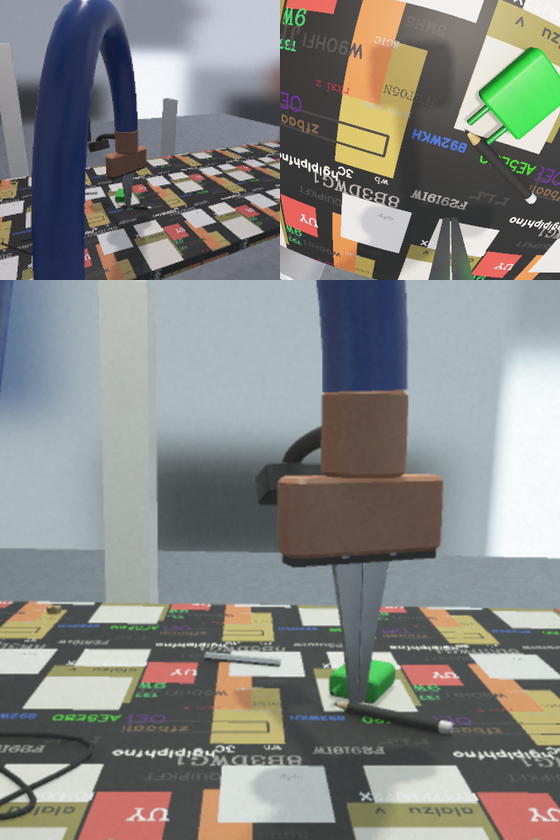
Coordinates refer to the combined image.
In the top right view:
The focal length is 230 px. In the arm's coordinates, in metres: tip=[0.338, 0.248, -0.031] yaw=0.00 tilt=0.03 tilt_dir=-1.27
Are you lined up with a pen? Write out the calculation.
Pen: pixel (501, 166)
Where the gripper would land: (449, 193)
Error right in the picture ≈ 0.037 m
Error up in the picture ≈ 0.029 m
Picture right, in the arm's axes = (cos(yaw), sin(yaw)) = (cos(0.00), sin(0.00)) = (1.000, 0.000)
Picture up, in the arm's axes = (-sin(yaw), cos(yaw)) = (0.000, 1.000)
Move = error right * picture right + error up * picture up = 0.037 * (1.000, 0.000) + 0.029 * (0.000, 1.000) = (0.037, 0.029) m
Goal = tip + move = (0.338, 0.248) + (0.037, 0.029) = (0.375, 0.277) m
Distance to move = sqrt(0.037^2 + 0.029^2) = 0.047 m
Lined up (within 0.02 m)? 0.047 >= 0.02, so no
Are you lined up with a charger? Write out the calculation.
Charger: pixel (523, 94)
Where the gripper would land: (449, 193)
Error right in the picture ≈ 0.044 m
Error up in the picture ≈ 0.085 m
Picture right, in the arm's axes = (cos(yaw), sin(yaw)) = (cos(0.00), sin(0.00)) = (1.000, 0.000)
Picture up, in the arm's axes = (-sin(yaw), cos(yaw)) = (0.000, 1.000)
Move = error right * picture right + error up * picture up = 0.044 * (1.000, 0.000) + 0.085 * (0.000, 1.000) = (0.044, 0.085) m
Goal = tip + move = (0.338, 0.248) + (0.044, 0.085) = (0.382, 0.333) m
Distance to move = sqrt(0.044^2 + 0.085^2) = 0.096 m
Lined up (within 0.02 m)? 0.096 >= 0.02, so no
